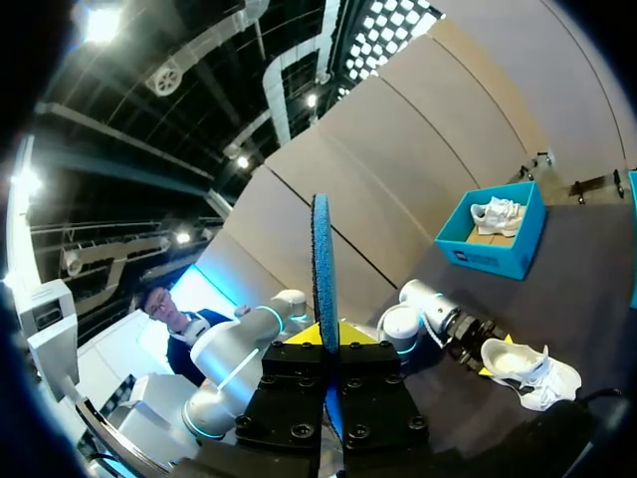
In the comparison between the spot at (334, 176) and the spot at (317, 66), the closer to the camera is the spot at (334, 176).
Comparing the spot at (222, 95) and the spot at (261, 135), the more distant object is the spot at (261, 135).
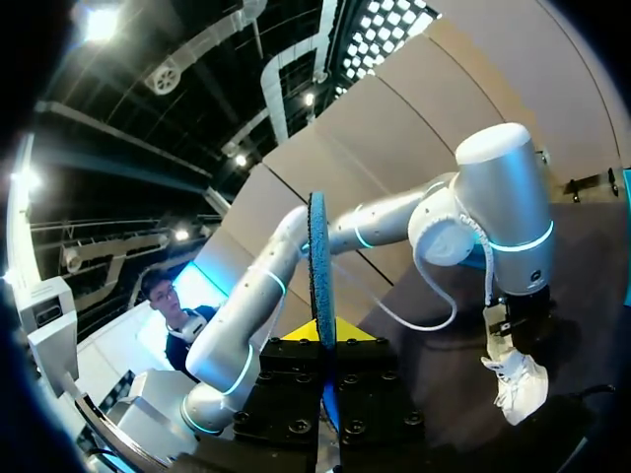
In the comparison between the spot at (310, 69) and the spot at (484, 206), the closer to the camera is the spot at (484, 206).
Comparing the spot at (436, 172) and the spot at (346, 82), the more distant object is the spot at (346, 82).
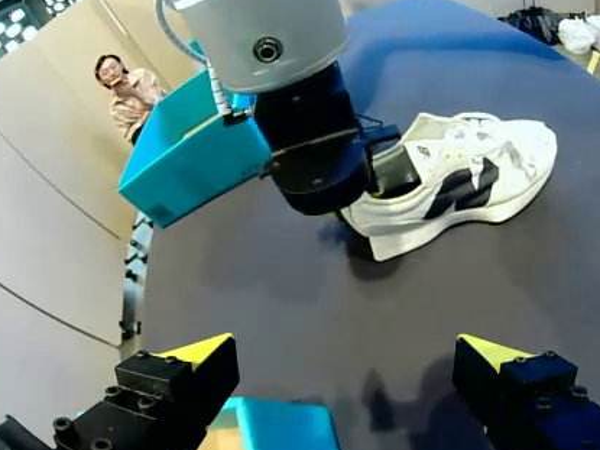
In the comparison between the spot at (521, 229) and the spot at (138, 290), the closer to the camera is the spot at (521, 229).
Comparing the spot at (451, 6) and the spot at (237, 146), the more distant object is the spot at (451, 6).
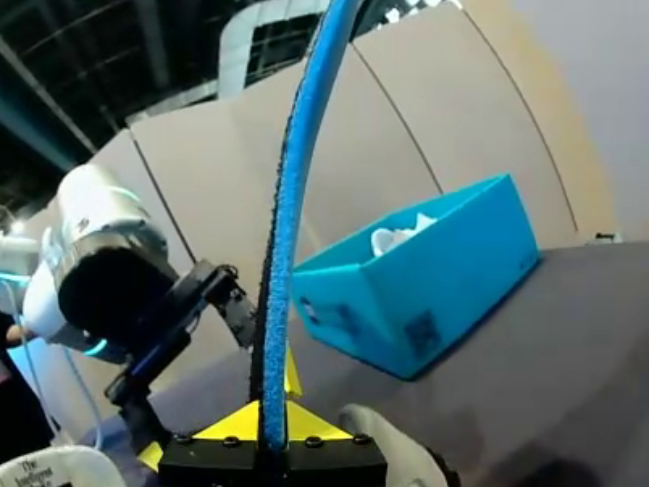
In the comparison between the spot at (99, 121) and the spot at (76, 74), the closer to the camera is the spot at (76, 74).
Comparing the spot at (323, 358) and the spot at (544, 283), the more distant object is the spot at (323, 358).
